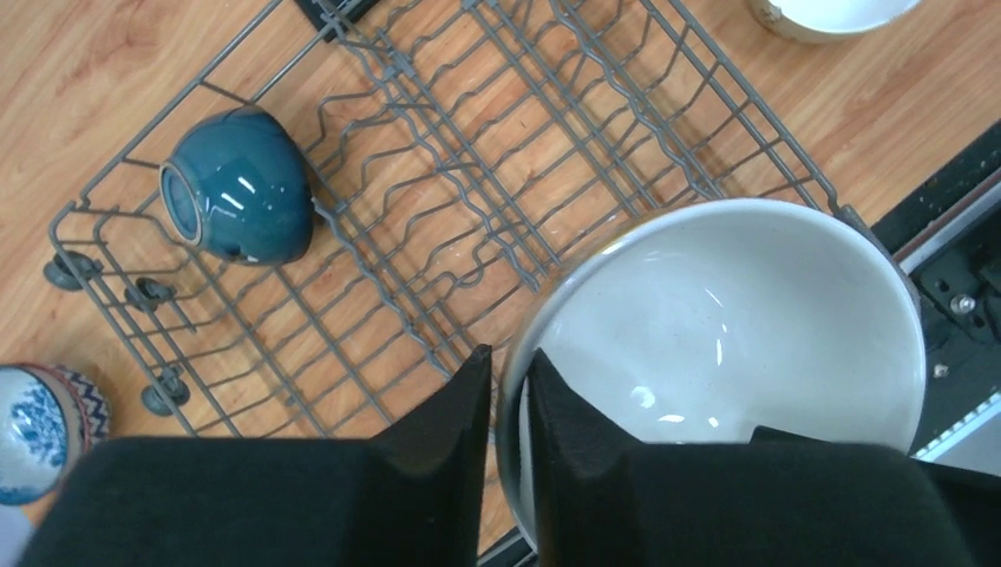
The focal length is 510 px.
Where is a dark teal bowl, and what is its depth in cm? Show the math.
Position in the image: (234, 186)
Edges: (218, 115), (251, 264)
Size in the image = √((251 − 218)² + (264 − 115)²) = 153 px
Real size ≈ 10.6 cm
Depth = focal length × real size / size in the image = 510 × 10.6 / 153 = 35.3 cm
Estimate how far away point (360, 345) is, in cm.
44.5
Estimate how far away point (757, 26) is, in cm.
37.9
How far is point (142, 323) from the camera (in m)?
0.47
